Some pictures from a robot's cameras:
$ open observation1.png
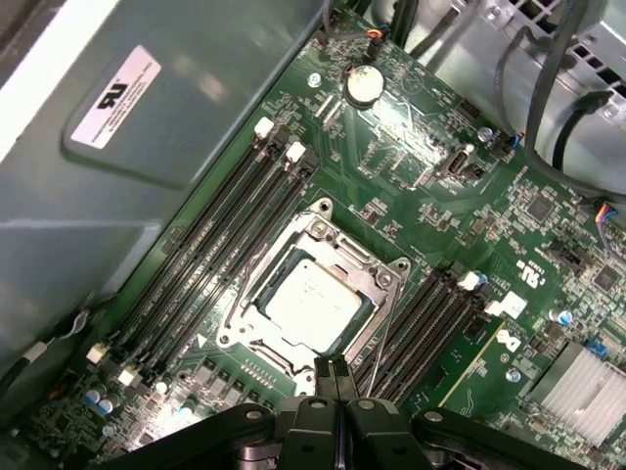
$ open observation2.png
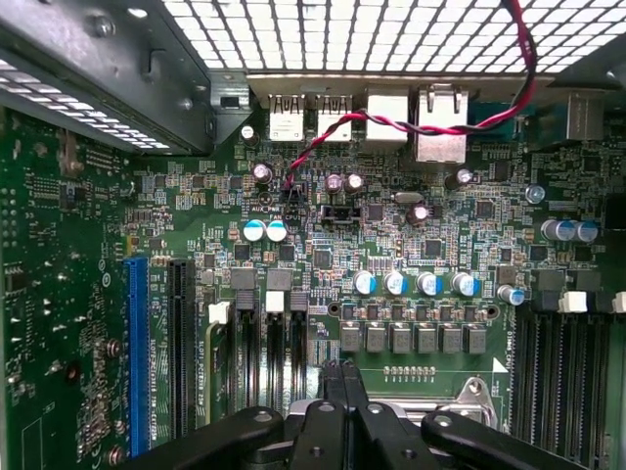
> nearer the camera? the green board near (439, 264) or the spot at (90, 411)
The spot at (90, 411)
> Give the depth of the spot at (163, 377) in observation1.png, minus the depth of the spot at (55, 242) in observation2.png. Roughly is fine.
0.11 metres
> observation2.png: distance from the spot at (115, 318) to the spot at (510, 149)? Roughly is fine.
0.17 metres
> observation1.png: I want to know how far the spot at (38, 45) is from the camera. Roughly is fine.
0.07 metres
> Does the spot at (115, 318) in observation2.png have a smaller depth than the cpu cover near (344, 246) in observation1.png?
Yes
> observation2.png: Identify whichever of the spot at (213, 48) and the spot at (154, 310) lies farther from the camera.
The spot at (154, 310)
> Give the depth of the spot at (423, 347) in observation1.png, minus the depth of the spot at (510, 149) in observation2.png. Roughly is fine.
0.06 metres
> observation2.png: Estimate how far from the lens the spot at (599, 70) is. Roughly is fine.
0.12 metres
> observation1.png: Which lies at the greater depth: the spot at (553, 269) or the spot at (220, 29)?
The spot at (553, 269)
